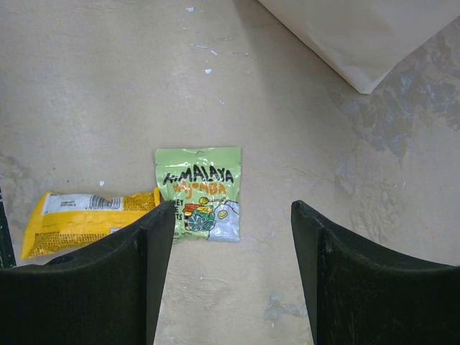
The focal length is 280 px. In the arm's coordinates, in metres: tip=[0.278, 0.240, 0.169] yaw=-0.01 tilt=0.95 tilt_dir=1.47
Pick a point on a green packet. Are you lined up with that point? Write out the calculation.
Green packet: pixel (200, 179)
Spot straight below the gripper: (216, 198)
Error right in the image ≈ -0.017 m
Error up in the image ≈ 0.021 m
Image right, in the arm's axes = (cos(yaw), sin(yaw)) = (cos(-0.01), sin(-0.01)) = (1.000, -0.010)
Image up, in the arm's axes = (-sin(yaw), cos(yaw)) = (0.010, 1.000)
Move = error right · image right + error up · image up = -0.017 · (1.000, -0.010) + 0.021 · (0.010, 1.000) = (-0.017, 0.021) m
New position = tip + move = (0.278, 0.240) + (-0.017, 0.021) = (0.261, 0.261) m
Length of the move = √((-0.017)² + 0.021²) = 0.027 m
Lined up (within 0.02 m)? 0.027 ≥ 0.02, so no
